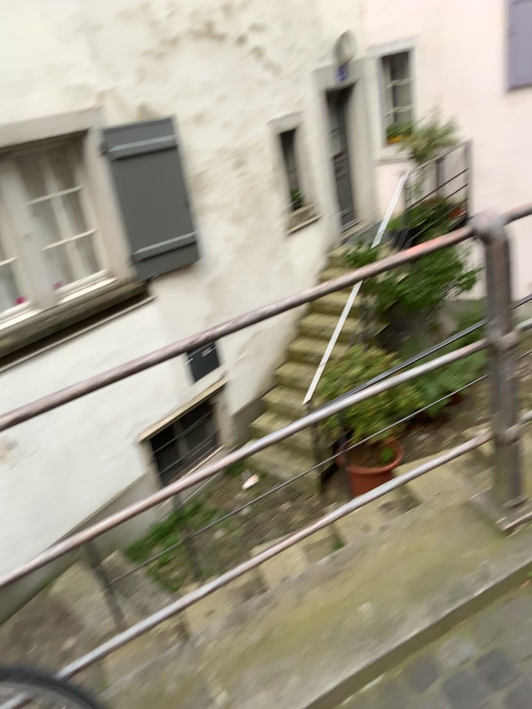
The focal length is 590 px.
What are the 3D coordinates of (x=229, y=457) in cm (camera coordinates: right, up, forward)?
(-9, -25, 141)

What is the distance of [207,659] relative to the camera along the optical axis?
64.2 inches

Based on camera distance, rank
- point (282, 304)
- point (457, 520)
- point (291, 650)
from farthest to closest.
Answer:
point (457, 520)
point (291, 650)
point (282, 304)

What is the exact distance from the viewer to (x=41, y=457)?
172 inches

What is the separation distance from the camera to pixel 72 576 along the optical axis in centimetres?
449

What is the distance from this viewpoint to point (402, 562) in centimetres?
179

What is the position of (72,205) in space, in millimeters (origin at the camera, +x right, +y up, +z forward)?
(-1544, 1168, 4652)

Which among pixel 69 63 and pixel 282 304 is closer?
pixel 282 304

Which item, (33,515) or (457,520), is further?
(33,515)

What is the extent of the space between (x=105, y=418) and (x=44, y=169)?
1.99 metres

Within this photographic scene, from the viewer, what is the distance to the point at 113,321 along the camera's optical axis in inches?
188

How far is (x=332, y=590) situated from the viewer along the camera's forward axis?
5.76 feet

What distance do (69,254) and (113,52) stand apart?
1578 millimetres

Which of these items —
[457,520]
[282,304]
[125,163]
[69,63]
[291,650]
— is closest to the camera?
[282,304]

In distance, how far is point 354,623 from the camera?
164cm

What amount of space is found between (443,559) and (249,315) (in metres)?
0.97

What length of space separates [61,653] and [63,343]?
2151 millimetres

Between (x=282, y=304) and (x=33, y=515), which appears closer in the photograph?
(x=282, y=304)

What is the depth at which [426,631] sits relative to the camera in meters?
1.62

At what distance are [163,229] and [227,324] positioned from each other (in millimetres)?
3791

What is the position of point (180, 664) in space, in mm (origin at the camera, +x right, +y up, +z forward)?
(-241, -867, 1631)

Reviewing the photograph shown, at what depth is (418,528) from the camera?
74.3 inches

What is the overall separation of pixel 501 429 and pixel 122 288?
3598 mm
